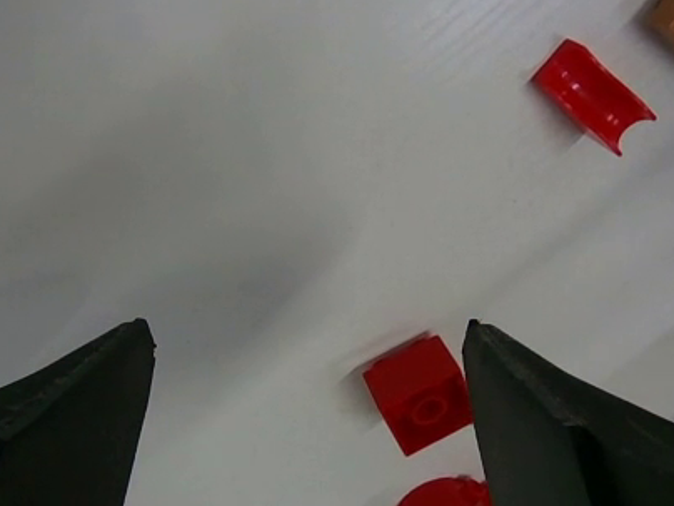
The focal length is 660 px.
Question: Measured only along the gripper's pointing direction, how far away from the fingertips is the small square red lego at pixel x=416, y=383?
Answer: About 0.03 meters

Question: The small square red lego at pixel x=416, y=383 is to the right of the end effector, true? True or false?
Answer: True

